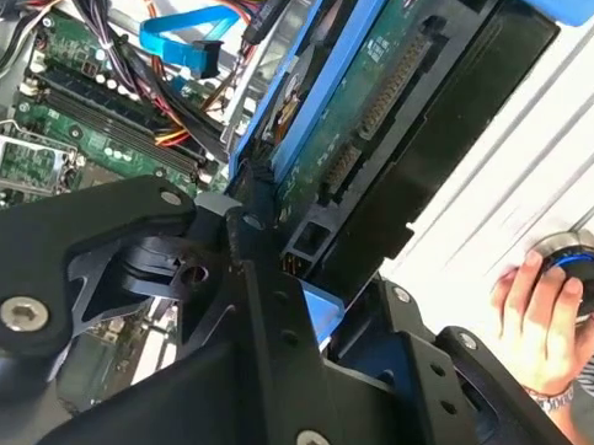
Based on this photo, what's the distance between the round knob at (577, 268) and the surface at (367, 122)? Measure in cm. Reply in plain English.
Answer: The surface at (367, 122) lies at a distance from the round knob at (577, 268) of about 41.9cm.
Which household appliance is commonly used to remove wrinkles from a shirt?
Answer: A clothes iron
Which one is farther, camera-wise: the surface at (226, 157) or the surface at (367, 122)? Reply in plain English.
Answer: Of the pair the surface at (226, 157) and the surface at (367, 122), the one farther out is the surface at (226, 157).
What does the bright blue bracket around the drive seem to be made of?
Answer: Plastic
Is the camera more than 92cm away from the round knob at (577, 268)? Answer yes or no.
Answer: no
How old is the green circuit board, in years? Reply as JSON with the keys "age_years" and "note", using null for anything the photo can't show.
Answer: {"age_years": null, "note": "The photo can't show how old the circuit board is."}
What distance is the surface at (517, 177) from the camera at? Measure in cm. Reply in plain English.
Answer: From the lens, the surface at (517, 177) is about 44.4cm away.
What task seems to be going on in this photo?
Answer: Handling a drive in an opened computer
